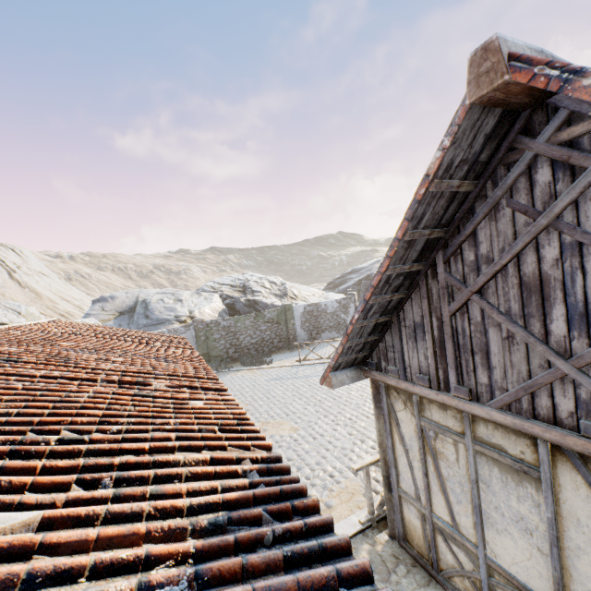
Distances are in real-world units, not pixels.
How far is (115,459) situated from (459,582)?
4820 mm

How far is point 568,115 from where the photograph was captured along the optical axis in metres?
2.16

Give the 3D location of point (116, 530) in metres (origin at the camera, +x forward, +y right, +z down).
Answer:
(1.50, -0.91, 1.19)

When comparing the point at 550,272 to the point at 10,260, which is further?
the point at 10,260

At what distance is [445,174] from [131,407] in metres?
3.87

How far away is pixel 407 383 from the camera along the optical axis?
156 inches

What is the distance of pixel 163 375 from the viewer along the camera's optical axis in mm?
5000

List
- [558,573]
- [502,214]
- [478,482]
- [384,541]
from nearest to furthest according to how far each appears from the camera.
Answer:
[502,214] → [558,573] → [478,482] → [384,541]

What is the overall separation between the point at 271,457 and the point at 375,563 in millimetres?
3796

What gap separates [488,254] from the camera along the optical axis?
2.83 metres

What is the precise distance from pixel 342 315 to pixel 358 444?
1588 cm

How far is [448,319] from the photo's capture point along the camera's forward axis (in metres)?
3.28

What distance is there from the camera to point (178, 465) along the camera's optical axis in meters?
2.35

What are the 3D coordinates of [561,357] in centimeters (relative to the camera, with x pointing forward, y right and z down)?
(240, 216, 51)

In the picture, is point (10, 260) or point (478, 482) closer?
point (478, 482)

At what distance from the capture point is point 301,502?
6.61 feet

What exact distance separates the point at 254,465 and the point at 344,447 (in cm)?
650

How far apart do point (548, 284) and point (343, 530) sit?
542 centimetres

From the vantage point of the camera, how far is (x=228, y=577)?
1.38m

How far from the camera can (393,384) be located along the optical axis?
420 centimetres

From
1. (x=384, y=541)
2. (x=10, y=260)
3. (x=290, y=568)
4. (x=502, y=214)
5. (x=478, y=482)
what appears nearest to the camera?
(x=290, y=568)

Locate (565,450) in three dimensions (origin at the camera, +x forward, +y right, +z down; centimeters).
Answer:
(268, 245, 140)

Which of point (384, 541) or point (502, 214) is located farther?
point (384, 541)
